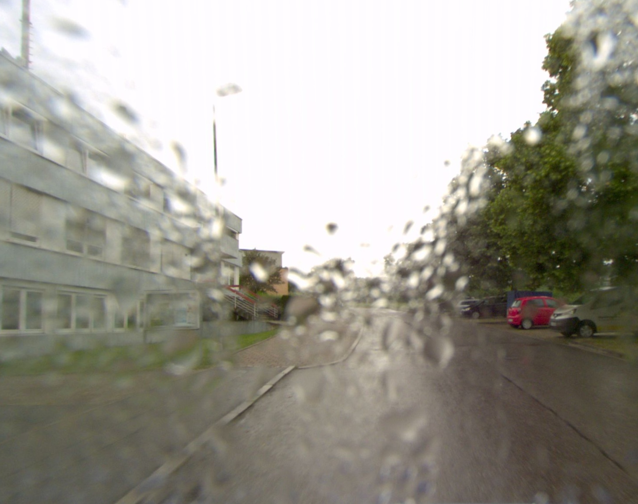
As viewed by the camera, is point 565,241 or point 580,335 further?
point 580,335

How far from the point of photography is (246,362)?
444 inches

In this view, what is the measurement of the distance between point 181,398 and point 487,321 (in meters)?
21.1

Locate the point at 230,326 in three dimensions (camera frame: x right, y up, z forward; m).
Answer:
(-5.05, -4.64, 25.87)

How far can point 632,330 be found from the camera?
37.8 ft

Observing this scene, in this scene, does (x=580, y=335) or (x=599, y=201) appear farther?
(x=580, y=335)

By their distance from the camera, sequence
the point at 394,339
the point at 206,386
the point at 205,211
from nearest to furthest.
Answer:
1. the point at 206,386
2. the point at 394,339
3. the point at 205,211

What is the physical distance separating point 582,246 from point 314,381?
6.80 m

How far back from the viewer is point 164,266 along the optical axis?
24.4m

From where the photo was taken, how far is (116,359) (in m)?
14.0

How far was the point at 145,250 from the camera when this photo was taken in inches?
904

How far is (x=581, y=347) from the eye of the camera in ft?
34.5

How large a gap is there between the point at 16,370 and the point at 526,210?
594 inches

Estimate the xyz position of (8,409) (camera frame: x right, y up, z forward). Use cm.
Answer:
(-474, -255, 725)

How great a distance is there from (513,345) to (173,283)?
62.3ft

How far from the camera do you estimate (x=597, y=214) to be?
32.7 feet

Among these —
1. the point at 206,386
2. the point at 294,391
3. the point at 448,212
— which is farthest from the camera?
the point at 448,212

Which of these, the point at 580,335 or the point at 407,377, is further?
the point at 580,335

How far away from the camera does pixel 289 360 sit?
11.6 m

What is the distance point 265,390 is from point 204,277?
24301mm

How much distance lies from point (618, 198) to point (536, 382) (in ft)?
14.4

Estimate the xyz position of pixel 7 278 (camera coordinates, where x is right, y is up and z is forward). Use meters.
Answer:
(-9.67, -1.03, 15.35)

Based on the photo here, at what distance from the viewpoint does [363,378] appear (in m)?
8.66
